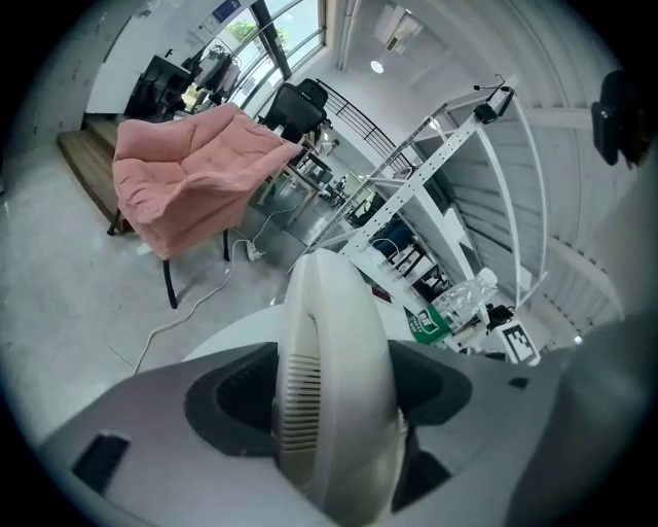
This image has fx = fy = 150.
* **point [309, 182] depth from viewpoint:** 1.13 metres.
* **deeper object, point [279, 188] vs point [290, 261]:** Point [279, 188].
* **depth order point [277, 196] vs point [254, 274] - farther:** Point [277, 196].
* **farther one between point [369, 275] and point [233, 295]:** Point [233, 295].
